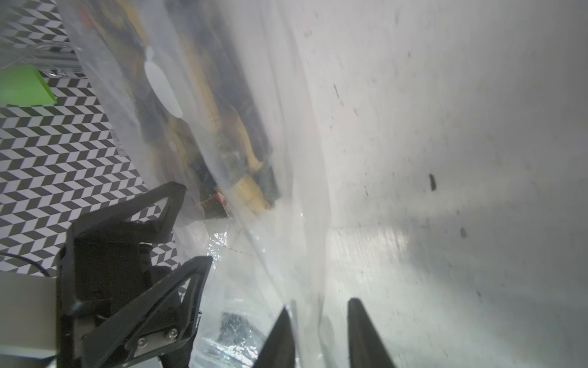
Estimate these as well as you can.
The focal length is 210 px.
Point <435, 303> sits 3.8 in from the camera.
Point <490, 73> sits 2.4 in from the camera.
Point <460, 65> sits 2.6 in from the camera.
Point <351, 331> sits 3.0 in from the camera.
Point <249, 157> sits 6.3 in from the camera.
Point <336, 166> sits 4.5 in from the camera.
